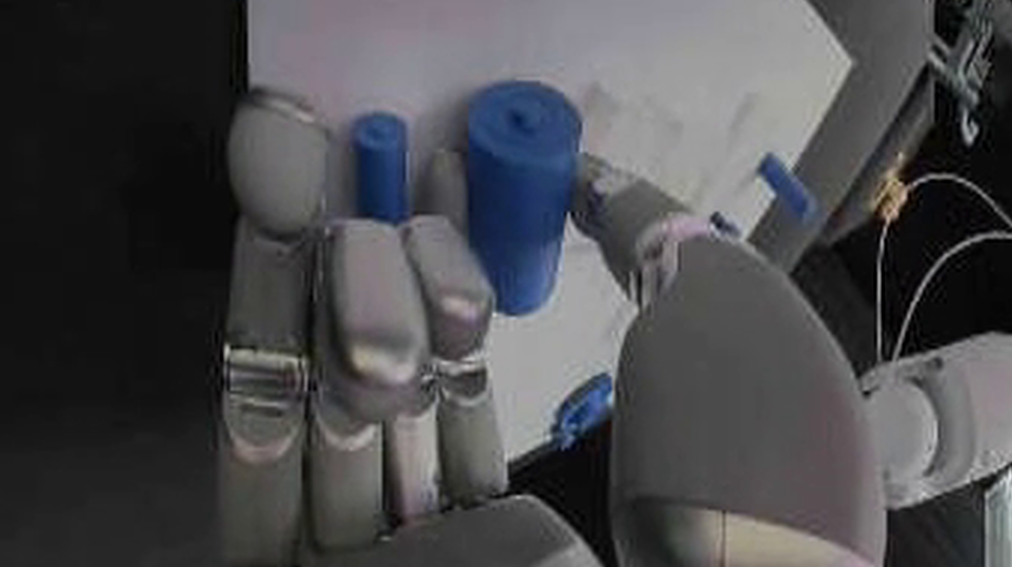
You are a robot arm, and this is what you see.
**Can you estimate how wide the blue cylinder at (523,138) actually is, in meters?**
0.028 m

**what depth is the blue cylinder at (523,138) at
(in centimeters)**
10.4 cm

